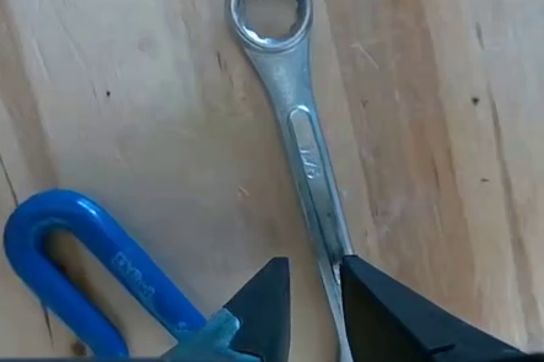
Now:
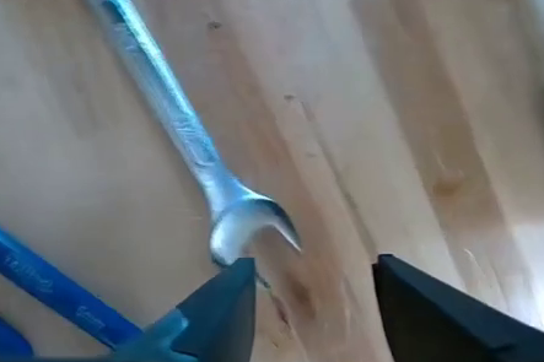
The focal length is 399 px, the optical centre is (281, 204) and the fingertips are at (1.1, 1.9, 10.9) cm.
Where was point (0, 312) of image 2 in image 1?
[103, 305]
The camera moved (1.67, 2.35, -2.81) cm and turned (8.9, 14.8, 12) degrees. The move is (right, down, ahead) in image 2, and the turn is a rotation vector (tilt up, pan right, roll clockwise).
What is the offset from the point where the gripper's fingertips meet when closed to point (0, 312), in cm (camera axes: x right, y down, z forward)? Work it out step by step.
Match in image 1: (103, 305)
Lens distortion: small
Corrected for the turn = (103, 305) rotated by (-8.9, -14.8, -12) degrees = (-18, 455)
Disparity in y = 455 - 312 = 143 px
Pixels from centre = 455 - 204 = 251 px
Depth = (focal length * move down - pixels from centre * move ahead) / disparity = (399 * 2.35 - 251 * (-2.81)) / 143 = (937.65 - (-705.31)) / 143 = 1642.96 / 143 = 11.5 cm
Right of the camera = (x - centre x) * depth / focal length = (0 - 281) * 11.5 / 399 = -8.1 cm
Down from the camera = (y - centre y) * depth / focal length = (312 - 204) * 11.5 / 399 = 3.1 cm
From the fingertips = (right, down, depth) - fingertips = (-8.1, 3.1, 11.5) - (1.1, 1.9, 10.9) = (-9.2, 1.2, 0.6) cm
Between the fingers? no
